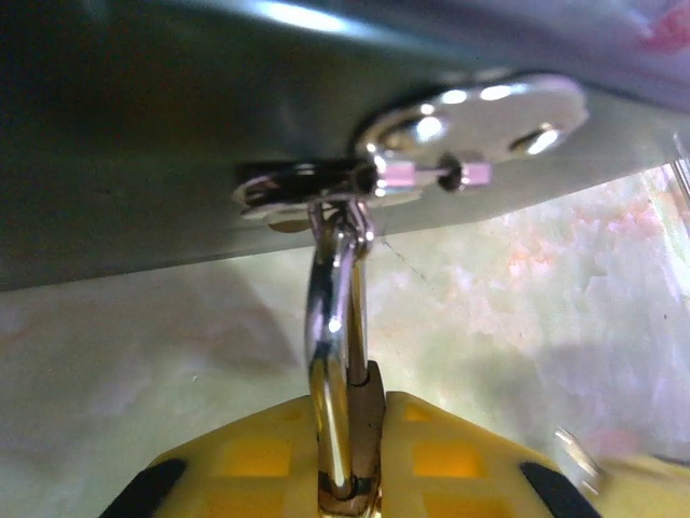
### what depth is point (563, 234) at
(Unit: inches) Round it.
8 inches

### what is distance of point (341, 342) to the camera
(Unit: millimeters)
61 millimeters

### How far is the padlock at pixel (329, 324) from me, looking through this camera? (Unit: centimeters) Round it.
6 centimeters

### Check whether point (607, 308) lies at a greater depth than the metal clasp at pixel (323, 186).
yes

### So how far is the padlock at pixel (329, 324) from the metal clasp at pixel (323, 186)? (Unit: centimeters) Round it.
2 centimeters

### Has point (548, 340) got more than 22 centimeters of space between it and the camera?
no

